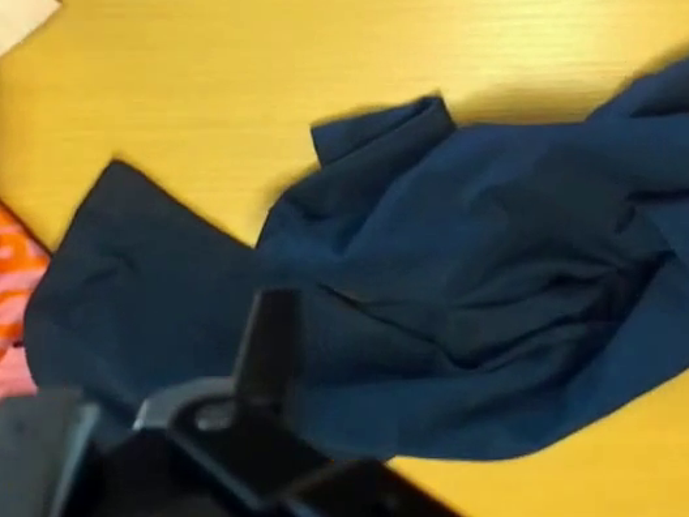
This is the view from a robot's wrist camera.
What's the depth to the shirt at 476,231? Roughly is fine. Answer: about 51 cm
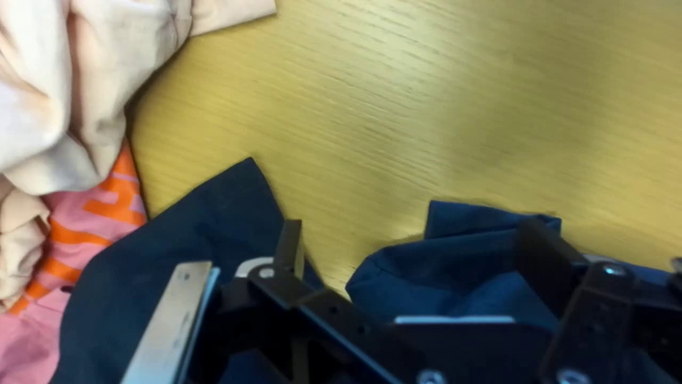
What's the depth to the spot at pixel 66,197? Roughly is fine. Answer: about 22 cm
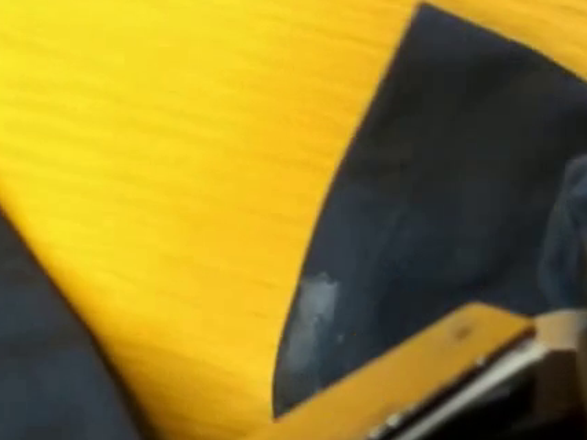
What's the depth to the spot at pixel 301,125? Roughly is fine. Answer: about 26 cm
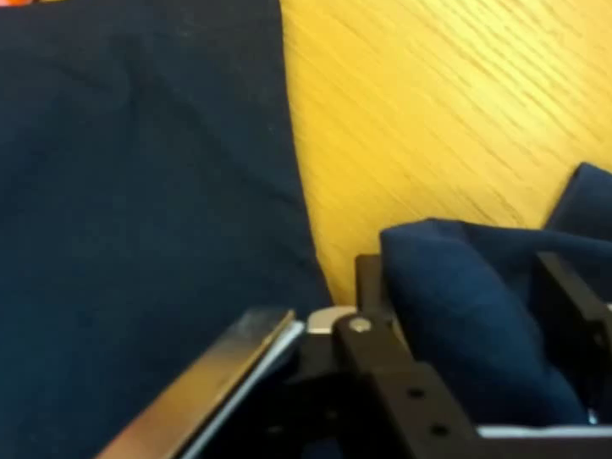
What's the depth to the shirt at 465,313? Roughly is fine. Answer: about 14 cm
